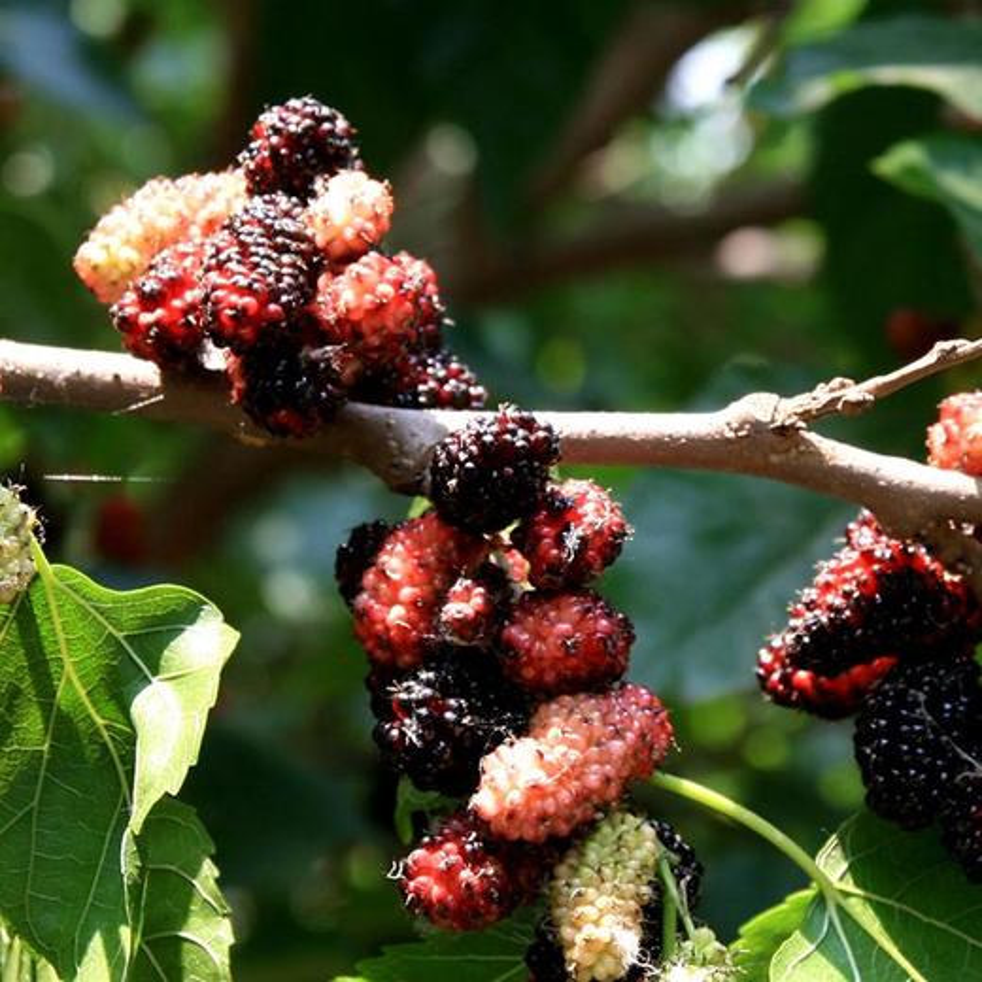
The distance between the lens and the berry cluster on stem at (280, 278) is 342 mm.
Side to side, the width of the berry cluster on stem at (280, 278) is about 38 mm.
